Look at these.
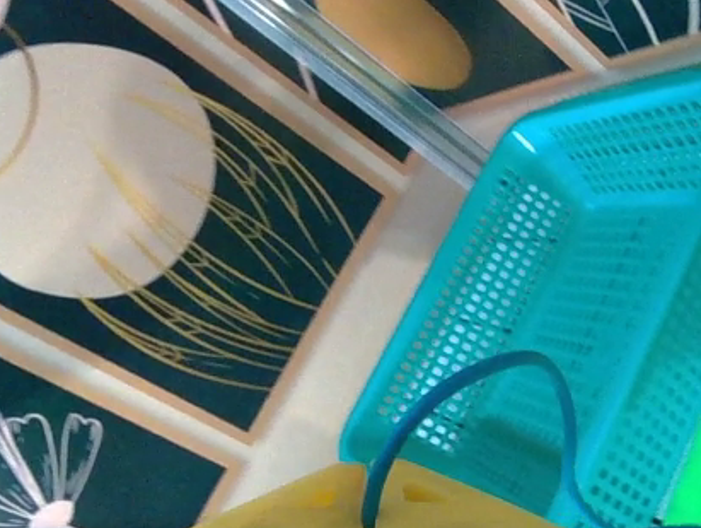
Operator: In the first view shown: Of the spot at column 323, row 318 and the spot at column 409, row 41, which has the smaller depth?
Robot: The spot at column 409, row 41
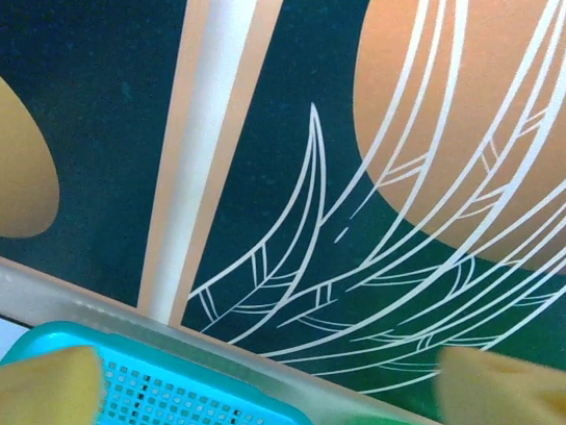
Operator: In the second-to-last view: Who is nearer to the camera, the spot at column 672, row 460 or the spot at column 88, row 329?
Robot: The spot at column 672, row 460
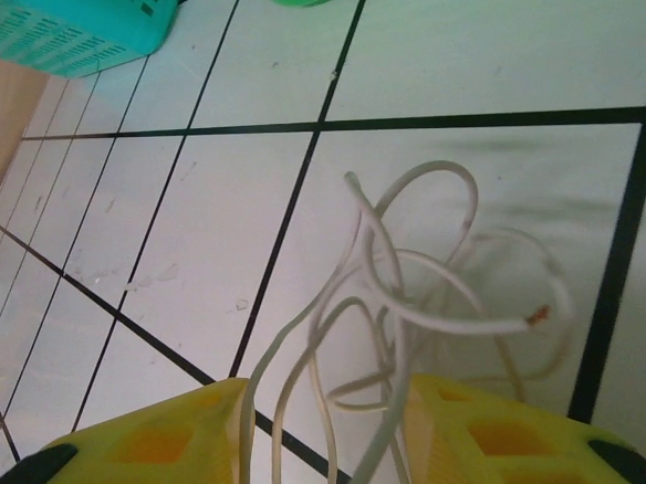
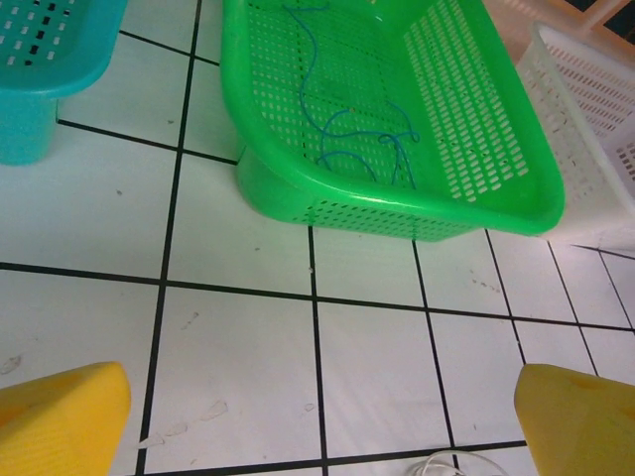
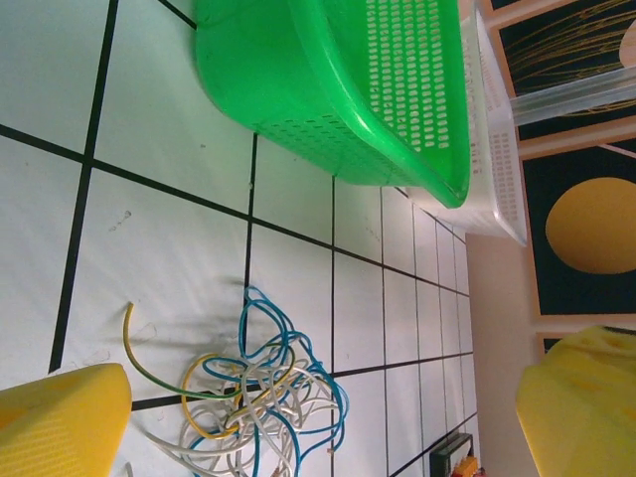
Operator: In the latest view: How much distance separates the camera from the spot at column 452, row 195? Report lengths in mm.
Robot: 281 mm
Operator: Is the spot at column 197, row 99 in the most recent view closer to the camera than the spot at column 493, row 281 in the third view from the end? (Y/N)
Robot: N
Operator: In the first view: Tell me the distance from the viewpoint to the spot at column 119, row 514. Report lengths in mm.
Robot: 690 mm
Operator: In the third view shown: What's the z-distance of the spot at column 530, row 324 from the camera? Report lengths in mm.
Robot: 93 mm
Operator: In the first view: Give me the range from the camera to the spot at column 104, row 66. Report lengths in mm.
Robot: 661 mm
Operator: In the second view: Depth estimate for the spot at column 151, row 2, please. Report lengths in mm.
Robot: 187 mm
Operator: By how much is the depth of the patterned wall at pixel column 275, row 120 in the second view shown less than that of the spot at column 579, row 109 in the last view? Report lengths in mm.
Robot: 531 mm
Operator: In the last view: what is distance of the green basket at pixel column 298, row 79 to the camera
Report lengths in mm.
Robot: 179 mm
